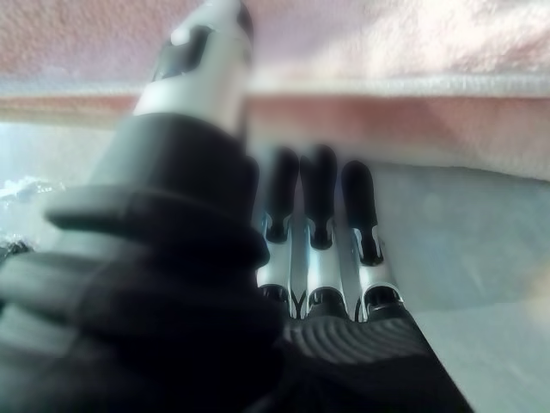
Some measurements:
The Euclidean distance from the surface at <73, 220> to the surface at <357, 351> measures 8 cm.
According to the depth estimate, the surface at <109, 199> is 5 cm from the camera.
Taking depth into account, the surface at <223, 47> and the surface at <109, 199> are 6 cm apart.
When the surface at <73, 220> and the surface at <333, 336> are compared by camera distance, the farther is the surface at <333, 336>.
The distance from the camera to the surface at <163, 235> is 5 cm.
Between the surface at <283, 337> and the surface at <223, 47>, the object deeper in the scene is the surface at <223, 47>.
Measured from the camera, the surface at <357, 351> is 7 cm away.
